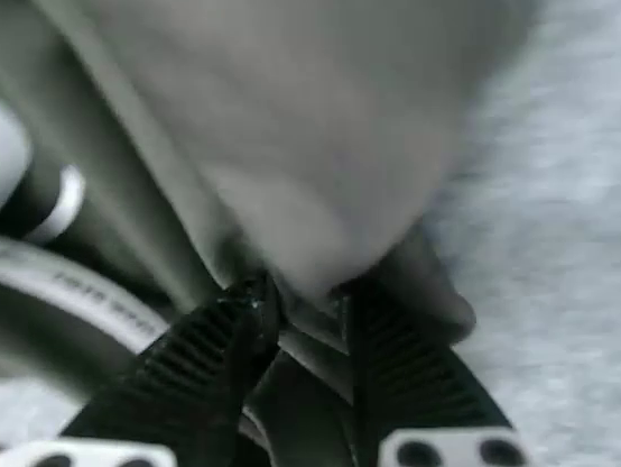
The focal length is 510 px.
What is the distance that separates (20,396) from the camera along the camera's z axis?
0.632 feet

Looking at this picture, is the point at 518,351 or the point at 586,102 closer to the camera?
the point at 586,102

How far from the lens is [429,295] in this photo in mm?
118

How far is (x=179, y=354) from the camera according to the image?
0.100 meters

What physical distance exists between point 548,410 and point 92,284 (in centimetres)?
13.2

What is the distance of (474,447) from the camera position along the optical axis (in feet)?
0.254

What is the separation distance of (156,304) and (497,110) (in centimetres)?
10.1

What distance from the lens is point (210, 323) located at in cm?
10.9

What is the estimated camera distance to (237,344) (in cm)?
10.6

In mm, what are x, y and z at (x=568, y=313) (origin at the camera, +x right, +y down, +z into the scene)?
(62, 19, 123)

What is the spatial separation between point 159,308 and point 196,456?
6.8cm

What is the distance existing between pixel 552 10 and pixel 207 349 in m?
0.086

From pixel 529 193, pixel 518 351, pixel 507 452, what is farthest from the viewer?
pixel 518 351

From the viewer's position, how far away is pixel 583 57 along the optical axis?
0.279 feet

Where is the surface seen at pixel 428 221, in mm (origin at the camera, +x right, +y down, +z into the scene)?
(25, -3, 110)

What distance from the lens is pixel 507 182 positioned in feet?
0.337

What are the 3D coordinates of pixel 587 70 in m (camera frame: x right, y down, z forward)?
(0.047, -0.028, 0.086)

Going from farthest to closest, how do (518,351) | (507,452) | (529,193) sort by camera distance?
(518,351) → (529,193) → (507,452)

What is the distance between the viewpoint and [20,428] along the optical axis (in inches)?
8.28

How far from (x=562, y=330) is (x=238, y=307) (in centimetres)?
7.9

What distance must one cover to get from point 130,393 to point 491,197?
0.079m

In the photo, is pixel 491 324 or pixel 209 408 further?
pixel 491 324

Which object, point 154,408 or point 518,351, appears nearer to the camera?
point 154,408
